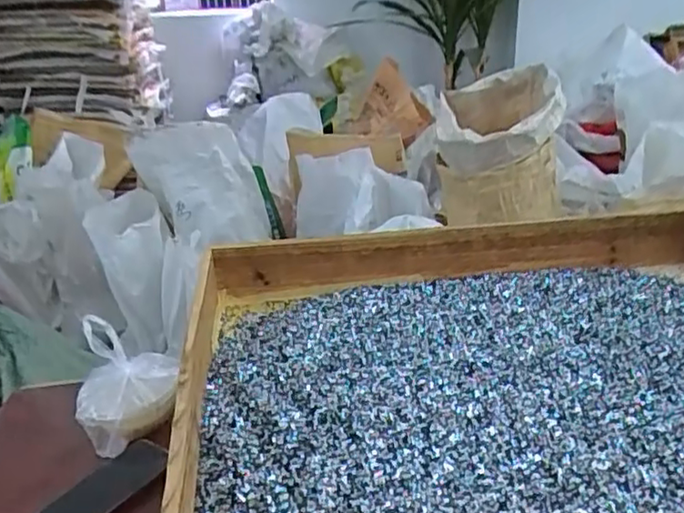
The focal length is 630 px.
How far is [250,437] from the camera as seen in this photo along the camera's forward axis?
0.583 m

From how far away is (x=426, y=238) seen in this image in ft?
2.881

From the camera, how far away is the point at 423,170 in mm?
2856

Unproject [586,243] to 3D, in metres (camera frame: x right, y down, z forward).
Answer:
(0.352, -0.019, 0.907)

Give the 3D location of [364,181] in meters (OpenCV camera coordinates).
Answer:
(0.075, -0.253, 2.127)

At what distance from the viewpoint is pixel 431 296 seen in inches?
33.38

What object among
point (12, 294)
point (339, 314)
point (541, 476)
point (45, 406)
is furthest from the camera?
point (12, 294)

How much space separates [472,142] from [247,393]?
1101 millimetres

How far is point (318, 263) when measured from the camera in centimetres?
87.4

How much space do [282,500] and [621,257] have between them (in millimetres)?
647

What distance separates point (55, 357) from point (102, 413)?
46.2 cm

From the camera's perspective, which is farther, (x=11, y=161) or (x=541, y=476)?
(x=11, y=161)

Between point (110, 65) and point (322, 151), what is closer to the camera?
point (322, 151)

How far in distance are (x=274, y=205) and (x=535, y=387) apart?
2024 millimetres

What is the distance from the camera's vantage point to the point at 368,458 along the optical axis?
54.8cm

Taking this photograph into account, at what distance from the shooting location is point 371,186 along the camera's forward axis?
2.166m

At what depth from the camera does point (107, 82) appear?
8.018 ft

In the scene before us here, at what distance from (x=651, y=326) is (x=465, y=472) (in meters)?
0.341

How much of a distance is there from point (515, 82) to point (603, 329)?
1.231 m

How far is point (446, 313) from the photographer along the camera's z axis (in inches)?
31.66

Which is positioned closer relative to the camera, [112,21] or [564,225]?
[564,225]

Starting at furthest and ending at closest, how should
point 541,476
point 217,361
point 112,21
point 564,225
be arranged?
point 112,21
point 564,225
point 217,361
point 541,476

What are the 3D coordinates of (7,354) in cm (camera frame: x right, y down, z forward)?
(-67.4, 19.7, 127.0)
